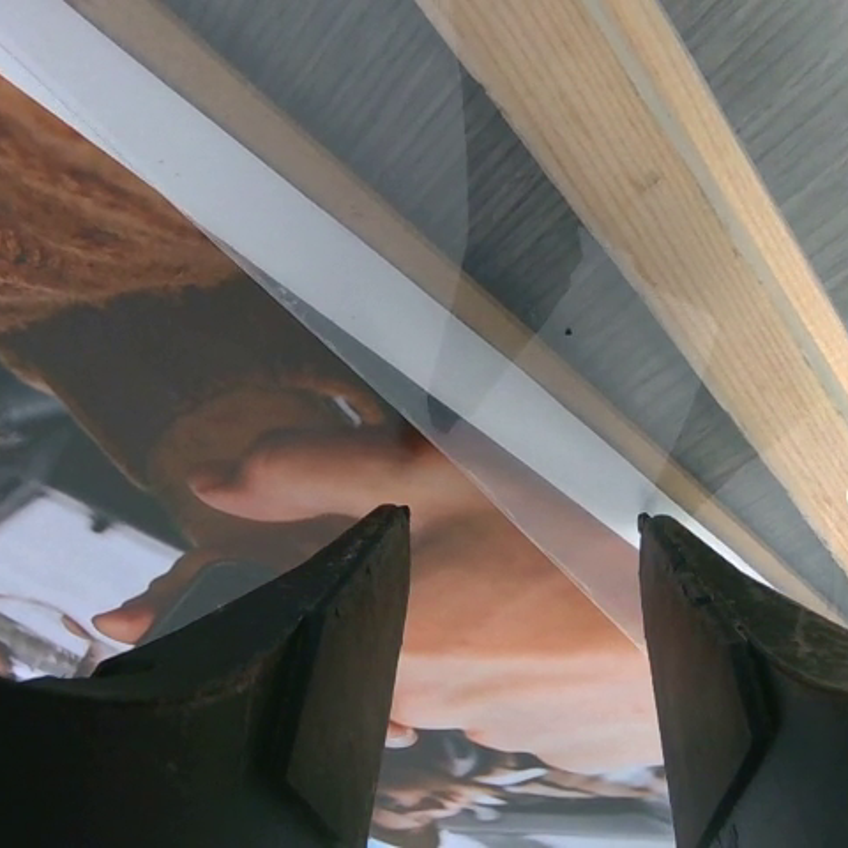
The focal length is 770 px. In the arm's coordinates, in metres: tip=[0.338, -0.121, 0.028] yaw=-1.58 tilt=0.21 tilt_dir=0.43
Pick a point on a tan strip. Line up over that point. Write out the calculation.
Tan strip: pixel (583, 69)
Going straight down, the gripper lands at: (526, 492)
Error right in the image ≈ 0.008 m
Error up in the image ≈ 0.081 m
Image right, in the arm's axes = (cos(yaw), sin(yaw)) = (cos(-1.58), sin(-1.58)) = (-0.009, -1.000)
Image up, in the arm's axes = (-sin(yaw), cos(yaw)) = (1.000, -0.009)
Move = error right × image right + error up × image up = 0.008 × (-0.009, -1.000) + 0.081 × (1.000, -0.009) = (0.081, -0.009) m
Target = tip + move = (0.338, -0.121) + (0.081, -0.009) = (0.419, -0.130) m
Length of the move = √(0.081² + (-0.009)²) = 0.081 m
Already lined up (within 0.02 m)? 0.081 ≥ 0.02, so no
